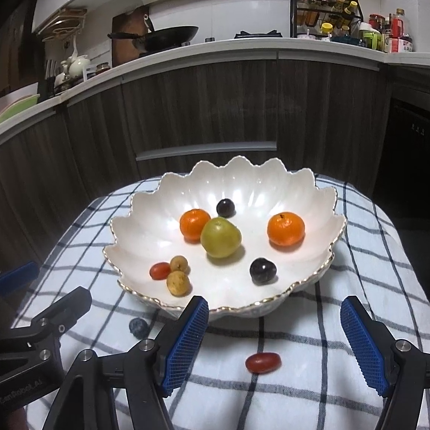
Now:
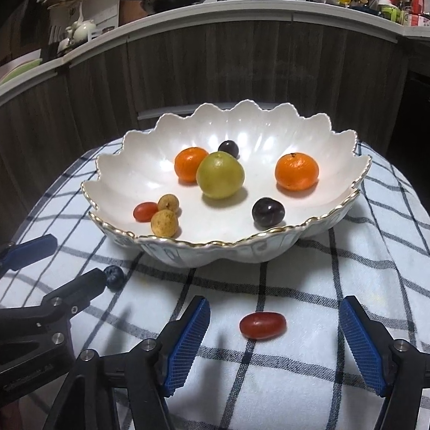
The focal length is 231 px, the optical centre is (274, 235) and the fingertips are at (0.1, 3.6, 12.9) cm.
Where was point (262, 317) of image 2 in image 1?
[262, 356]
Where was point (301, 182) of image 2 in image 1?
[289, 239]
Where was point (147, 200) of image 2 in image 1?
[160, 260]
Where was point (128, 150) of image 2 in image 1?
[137, 212]
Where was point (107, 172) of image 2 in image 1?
[122, 234]
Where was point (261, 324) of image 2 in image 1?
[261, 361]
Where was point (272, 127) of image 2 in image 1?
[263, 184]
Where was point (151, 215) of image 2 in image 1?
[165, 275]
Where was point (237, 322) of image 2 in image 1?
[243, 360]
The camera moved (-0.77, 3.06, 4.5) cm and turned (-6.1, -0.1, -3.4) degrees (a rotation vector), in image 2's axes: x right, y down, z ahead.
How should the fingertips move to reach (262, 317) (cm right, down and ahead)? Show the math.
Match in image 1: (262, 356)
Lens distortion: too large to triangulate
Depth: about 14.0 cm
Right of the camera: about -0.8 cm
Down from the camera: about 5.2 cm
From the fingertips = (right, down, depth) - fingertips = (-0.8, 5.2, 14.0) - (0.1, 3.6, 12.9) = (-0.9, 1.6, 1.1) cm
Between the fingers? maybe
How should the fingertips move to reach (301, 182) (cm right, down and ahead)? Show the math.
Match in image 1: (289, 239)
Lens distortion: too large to triangulate
Depth: about 22.4 cm
Right of the camera: about 2.6 cm
Down from the camera: about -5.3 cm
From the fingertips = (right, down, depth) - fingertips = (2.6, -5.3, 22.4) - (0.1, 3.6, 12.9) = (2.5, -8.9, 9.5) cm
Between the fingers? no
